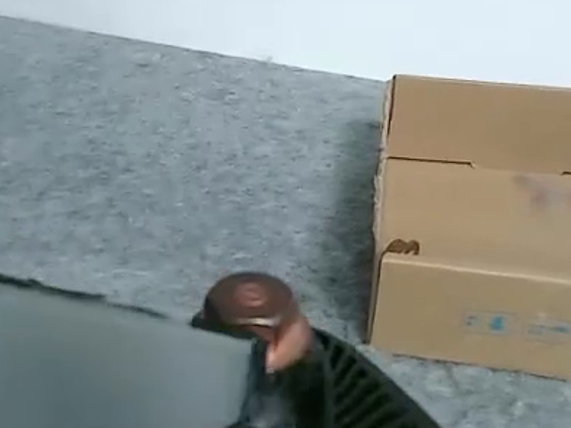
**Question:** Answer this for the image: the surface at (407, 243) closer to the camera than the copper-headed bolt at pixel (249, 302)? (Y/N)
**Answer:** N.

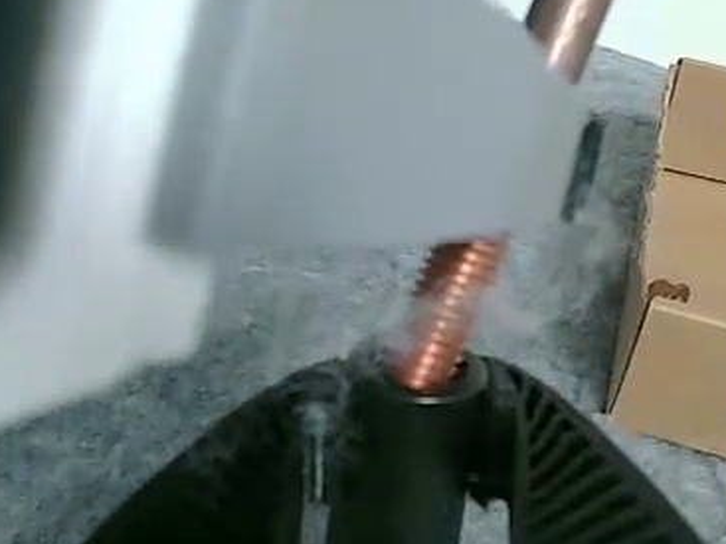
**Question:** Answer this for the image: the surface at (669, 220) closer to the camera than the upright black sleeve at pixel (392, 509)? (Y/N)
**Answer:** N.

